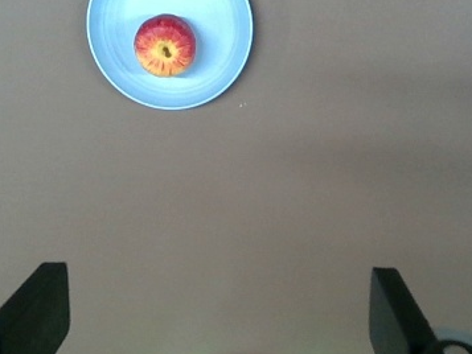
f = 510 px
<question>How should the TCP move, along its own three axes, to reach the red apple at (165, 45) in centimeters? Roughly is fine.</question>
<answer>9 cm left / 9 cm up / 42 cm forward</answer>
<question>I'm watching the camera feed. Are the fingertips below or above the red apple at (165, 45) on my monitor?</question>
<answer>below</answer>
